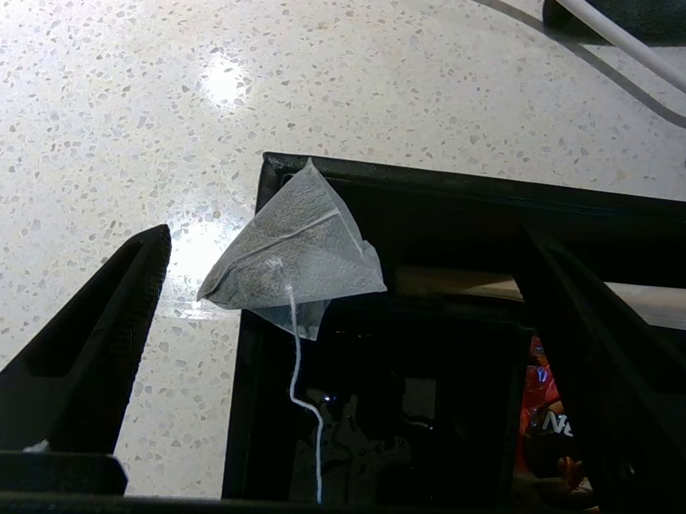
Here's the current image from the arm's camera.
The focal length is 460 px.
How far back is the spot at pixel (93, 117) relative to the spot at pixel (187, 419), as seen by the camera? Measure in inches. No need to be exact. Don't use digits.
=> one inch
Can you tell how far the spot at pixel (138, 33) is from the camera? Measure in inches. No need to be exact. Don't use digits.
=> nine inches
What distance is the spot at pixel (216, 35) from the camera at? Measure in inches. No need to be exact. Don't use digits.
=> ten inches
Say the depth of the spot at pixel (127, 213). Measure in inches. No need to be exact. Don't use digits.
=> eight inches
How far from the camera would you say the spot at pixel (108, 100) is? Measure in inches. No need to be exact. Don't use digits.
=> nine inches
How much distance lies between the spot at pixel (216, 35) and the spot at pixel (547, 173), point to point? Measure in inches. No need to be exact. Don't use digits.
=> eight inches
